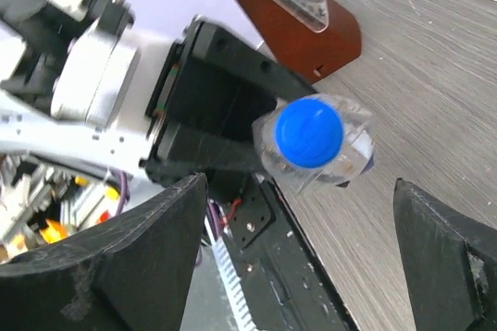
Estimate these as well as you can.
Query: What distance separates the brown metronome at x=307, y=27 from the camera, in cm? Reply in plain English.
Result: From the lens, the brown metronome at x=307, y=27 is about 50.5 cm away.
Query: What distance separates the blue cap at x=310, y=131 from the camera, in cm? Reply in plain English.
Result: From the lens, the blue cap at x=310, y=131 is about 16.5 cm away.
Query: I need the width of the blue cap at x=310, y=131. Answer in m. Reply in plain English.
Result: The span of the blue cap at x=310, y=131 from edge to edge is 0.028 m.
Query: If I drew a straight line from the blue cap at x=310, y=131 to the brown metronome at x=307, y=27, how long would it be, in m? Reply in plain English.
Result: The direct distance between the blue cap at x=310, y=131 and the brown metronome at x=307, y=27 works out to 0.368 m.
